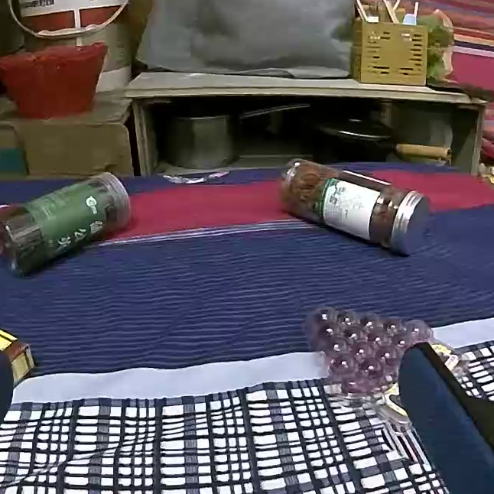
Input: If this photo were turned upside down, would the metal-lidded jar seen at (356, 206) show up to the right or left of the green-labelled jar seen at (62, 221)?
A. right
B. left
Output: B. left
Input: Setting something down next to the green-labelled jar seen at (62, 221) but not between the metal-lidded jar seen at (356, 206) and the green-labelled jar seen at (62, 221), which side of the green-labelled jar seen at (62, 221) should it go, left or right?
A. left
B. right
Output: A. left
